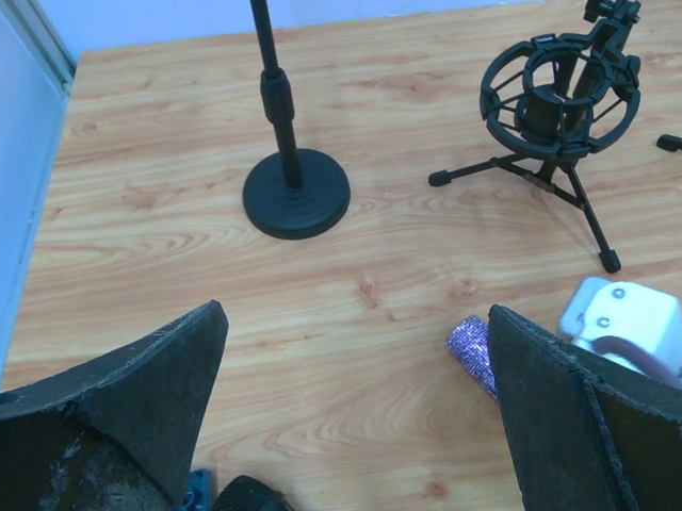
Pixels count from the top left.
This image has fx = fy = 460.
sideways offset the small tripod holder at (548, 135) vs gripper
12 cm right
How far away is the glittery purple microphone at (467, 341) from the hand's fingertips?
24 cm
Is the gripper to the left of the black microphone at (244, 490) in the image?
No
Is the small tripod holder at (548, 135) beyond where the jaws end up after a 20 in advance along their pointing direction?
No
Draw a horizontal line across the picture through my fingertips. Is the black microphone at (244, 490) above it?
No
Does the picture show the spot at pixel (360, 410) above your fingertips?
No
